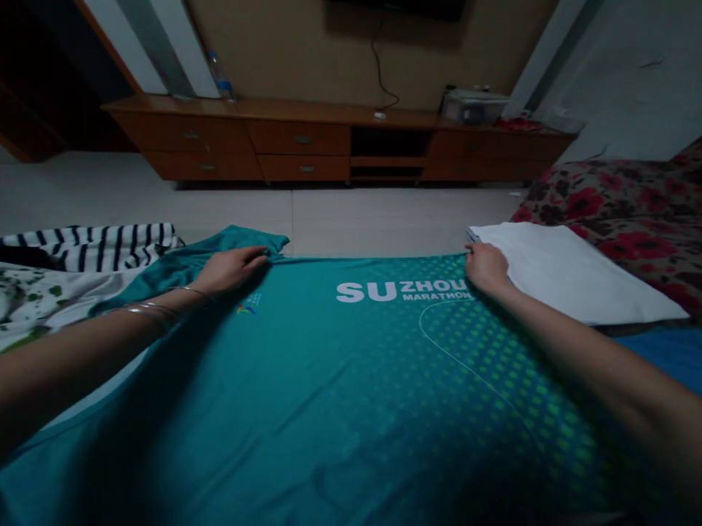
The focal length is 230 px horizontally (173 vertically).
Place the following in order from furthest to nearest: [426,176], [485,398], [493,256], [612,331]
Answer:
[426,176]
[612,331]
[493,256]
[485,398]

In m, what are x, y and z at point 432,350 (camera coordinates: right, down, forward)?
(0.119, 0.170, 0.311)

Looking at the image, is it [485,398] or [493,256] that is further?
[493,256]

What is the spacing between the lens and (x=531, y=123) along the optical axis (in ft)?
4.655

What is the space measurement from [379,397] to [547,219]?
3.365ft

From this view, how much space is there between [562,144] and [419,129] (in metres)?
1.027

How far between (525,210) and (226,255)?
45.38 inches

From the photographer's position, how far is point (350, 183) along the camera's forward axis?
1595mm

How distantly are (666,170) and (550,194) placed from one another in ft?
1.481

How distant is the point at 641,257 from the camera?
21.39 inches

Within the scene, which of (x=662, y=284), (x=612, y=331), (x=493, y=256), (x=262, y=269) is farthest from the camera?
(x=612, y=331)

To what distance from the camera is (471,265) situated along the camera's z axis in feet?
1.244

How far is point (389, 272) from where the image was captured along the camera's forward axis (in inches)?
17.10

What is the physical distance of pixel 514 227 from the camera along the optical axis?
521 millimetres

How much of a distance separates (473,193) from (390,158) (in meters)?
0.729

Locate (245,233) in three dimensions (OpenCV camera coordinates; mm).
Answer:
(-218, -82, 527)

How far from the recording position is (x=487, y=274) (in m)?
0.341

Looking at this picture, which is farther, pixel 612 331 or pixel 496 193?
pixel 496 193

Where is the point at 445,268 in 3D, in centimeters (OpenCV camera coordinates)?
(19.4, 1.5, 44.3)

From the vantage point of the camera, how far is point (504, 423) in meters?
0.238

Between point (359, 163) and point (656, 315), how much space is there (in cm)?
149.8

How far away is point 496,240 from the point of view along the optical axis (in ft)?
1.597
